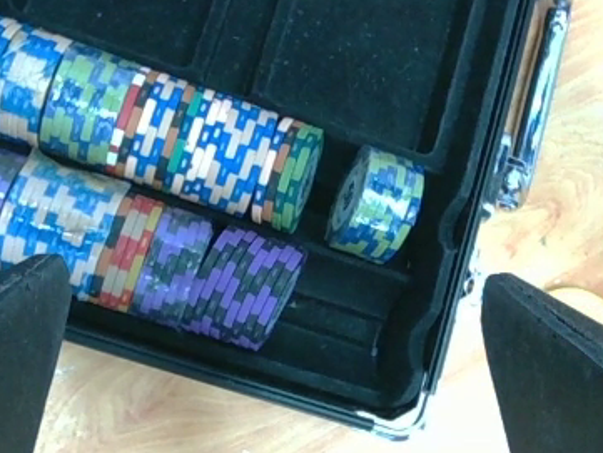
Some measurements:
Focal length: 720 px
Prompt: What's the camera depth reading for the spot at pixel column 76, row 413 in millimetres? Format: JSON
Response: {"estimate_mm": 265}

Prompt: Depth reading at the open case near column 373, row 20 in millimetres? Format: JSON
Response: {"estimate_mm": 299}

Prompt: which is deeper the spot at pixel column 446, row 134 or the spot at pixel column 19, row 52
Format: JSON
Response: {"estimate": "spot at pixel column 446, row 134"}

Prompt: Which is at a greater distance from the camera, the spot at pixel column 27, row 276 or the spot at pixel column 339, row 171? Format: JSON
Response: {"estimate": "spot at pixel column 339, row 171"}

